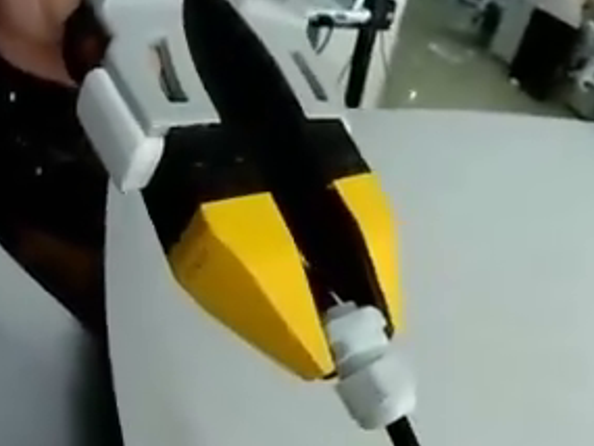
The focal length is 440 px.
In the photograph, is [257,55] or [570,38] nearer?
[257,55]

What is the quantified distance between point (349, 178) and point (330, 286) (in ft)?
0.103

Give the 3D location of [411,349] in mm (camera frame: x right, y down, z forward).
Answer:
(90, 101, 332)

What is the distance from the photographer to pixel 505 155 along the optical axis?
2.020 ft

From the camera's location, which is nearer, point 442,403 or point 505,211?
point 442,403

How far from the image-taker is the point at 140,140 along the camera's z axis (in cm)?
9.5

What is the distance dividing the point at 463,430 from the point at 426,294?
0.134 m

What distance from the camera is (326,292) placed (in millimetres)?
116

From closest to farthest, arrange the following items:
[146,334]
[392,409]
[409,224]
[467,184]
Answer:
[392,409] → [146,334] → [409,224] → [467,184]

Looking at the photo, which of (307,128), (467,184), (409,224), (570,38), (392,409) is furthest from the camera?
(570,38)

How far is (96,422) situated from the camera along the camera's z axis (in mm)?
294

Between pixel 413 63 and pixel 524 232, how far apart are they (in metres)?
3.090

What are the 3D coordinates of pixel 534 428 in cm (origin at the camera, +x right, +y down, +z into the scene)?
(17.6, 15.8, 27.5)

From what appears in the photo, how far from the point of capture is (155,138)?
9.7 centimetres

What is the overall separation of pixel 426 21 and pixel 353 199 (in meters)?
4.686

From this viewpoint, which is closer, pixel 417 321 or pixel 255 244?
pixel 255 244

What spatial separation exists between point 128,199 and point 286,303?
0.399 metres

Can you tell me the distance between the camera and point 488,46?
3871 mm

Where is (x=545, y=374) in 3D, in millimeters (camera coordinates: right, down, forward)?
(207, 128, 315)

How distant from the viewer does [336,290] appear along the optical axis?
11.8 cm

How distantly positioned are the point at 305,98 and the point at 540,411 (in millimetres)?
306

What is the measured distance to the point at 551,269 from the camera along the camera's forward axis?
0.422 metres

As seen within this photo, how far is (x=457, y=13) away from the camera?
4.156 m
